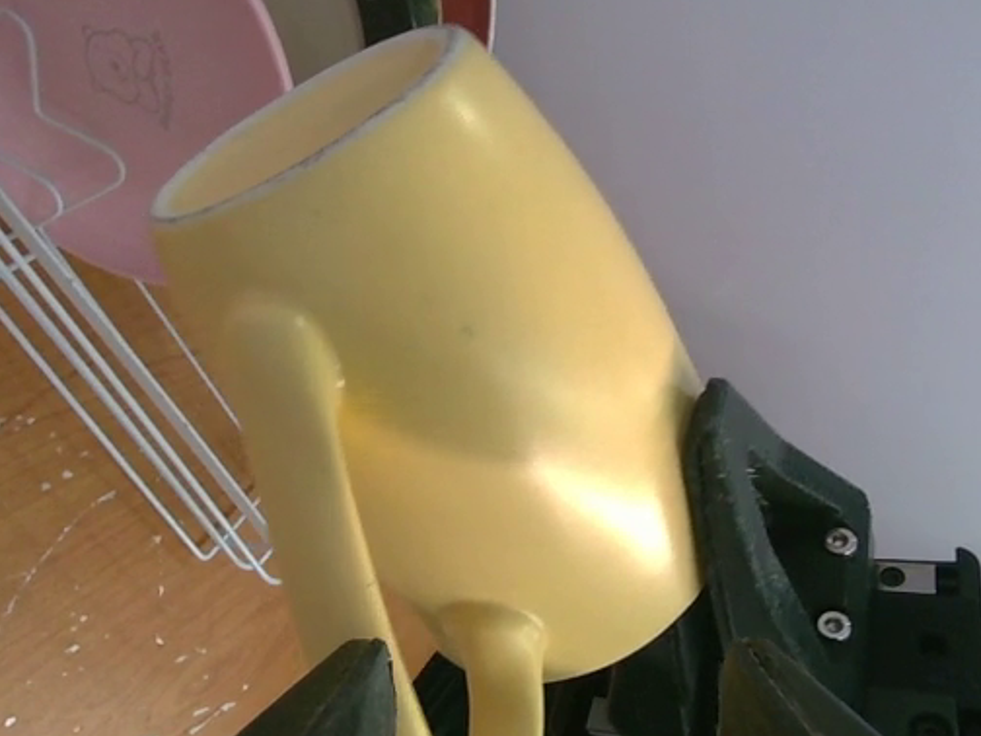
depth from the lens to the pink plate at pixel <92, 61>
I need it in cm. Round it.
34 centimetres
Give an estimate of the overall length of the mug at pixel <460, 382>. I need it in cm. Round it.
11 centimetres
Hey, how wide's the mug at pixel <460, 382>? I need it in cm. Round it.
7 centimetres
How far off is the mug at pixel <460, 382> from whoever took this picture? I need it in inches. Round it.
4 inches
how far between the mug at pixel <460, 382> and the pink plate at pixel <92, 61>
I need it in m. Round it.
0.34 metres
